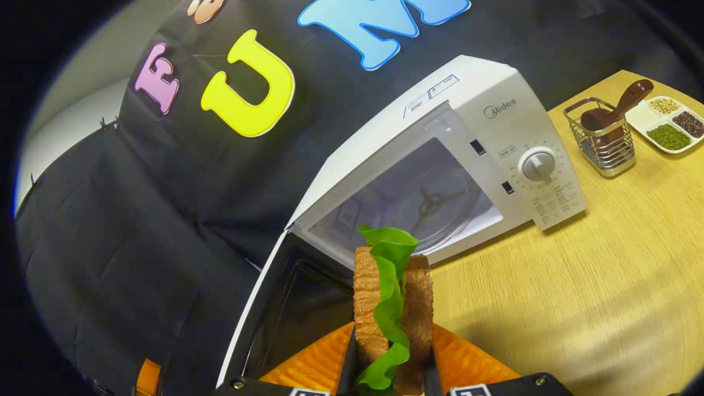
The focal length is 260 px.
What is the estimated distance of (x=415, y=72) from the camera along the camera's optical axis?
20.02 inches

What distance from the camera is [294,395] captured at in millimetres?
56

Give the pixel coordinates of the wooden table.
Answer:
(627, 285)

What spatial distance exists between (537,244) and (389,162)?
23.9cm

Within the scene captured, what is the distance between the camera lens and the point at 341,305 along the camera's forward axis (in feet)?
1.140

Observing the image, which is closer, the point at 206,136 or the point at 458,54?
the point at 458,54

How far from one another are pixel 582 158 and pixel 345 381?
1.540 ft

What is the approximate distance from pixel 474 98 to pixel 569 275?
0.253 m

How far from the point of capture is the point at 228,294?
3.281ft

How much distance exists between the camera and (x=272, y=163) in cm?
73.6

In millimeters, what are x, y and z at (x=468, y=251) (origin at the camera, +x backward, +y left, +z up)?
(-360, -186, -97)

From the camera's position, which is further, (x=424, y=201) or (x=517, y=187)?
(x=424, y=201)

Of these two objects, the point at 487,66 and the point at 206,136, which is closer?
the point at 487,66

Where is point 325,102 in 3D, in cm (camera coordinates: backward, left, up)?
(-60.2, 7.5, 27.9)

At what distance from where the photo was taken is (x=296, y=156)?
2.320 ft

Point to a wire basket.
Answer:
(604, 140)

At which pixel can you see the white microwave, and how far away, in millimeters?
[510,121], 196 millimeters

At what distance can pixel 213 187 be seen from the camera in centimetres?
82.0

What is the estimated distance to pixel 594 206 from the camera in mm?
220

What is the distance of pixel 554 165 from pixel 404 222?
1.014ft
